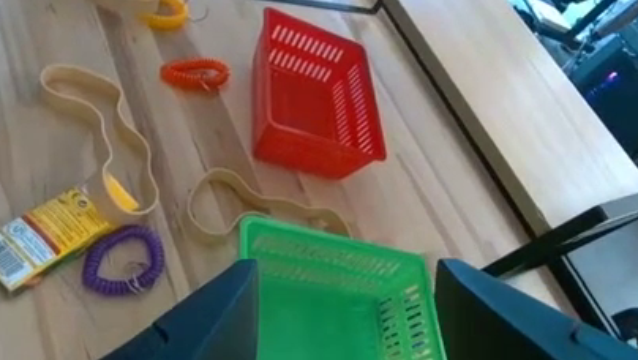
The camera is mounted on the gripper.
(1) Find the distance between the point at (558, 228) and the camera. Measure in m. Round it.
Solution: 0.33 meters
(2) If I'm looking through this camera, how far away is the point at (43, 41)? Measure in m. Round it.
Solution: 0.40 meters
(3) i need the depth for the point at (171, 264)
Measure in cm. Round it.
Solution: 35 centimeters
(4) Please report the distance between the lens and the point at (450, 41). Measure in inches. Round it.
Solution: 17 inches
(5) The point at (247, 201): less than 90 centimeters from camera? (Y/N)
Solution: Y
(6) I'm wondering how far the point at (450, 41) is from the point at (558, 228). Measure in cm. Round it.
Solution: 18 centimeters
